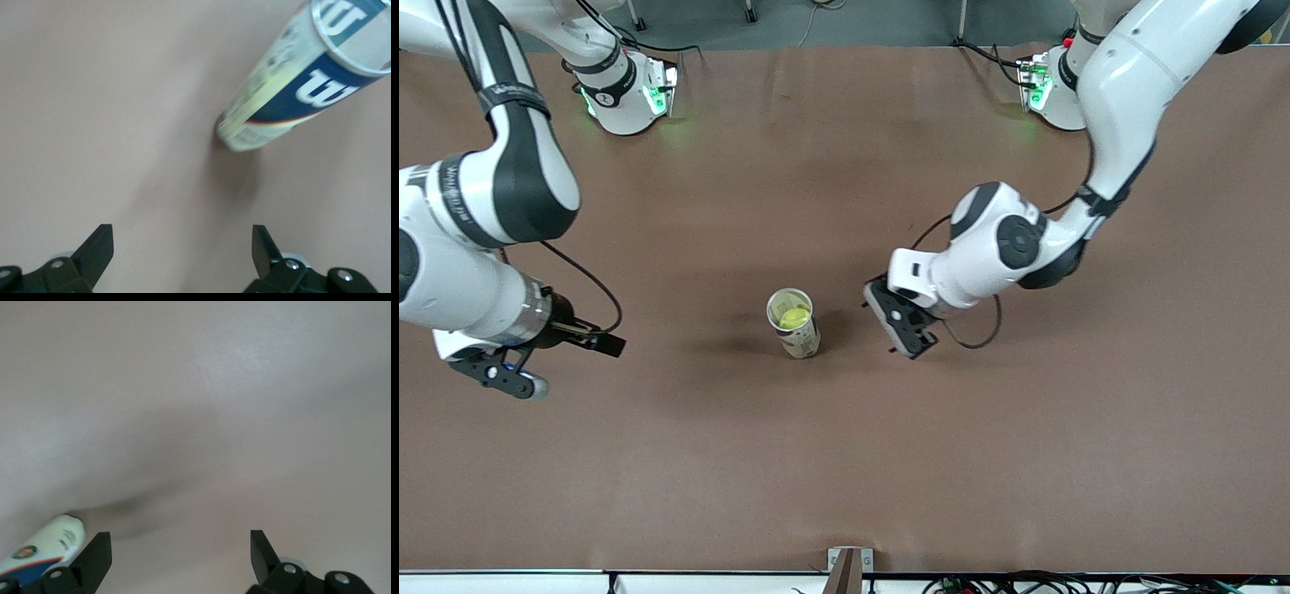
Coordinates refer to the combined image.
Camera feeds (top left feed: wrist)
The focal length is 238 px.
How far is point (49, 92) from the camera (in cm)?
29.4
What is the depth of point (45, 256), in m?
0.25
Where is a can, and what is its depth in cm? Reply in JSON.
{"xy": [293, 85], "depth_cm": 19.3}
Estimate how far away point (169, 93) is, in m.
0.33
